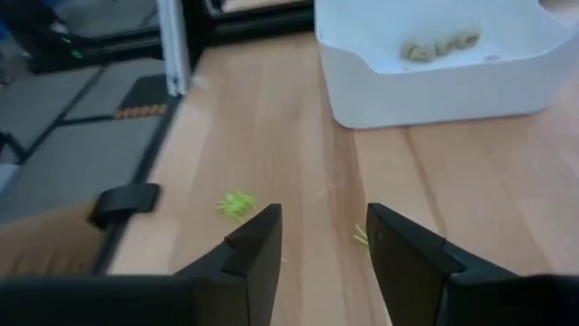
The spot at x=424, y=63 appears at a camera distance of 12.5 inches.
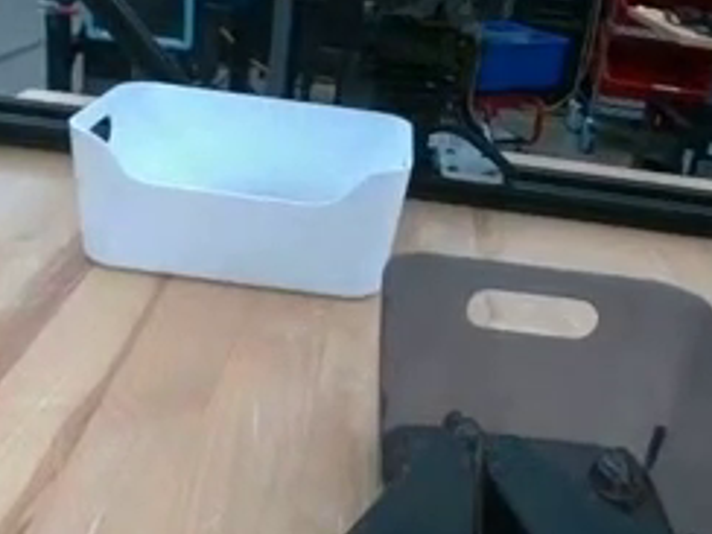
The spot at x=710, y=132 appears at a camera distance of 124.0 inches.
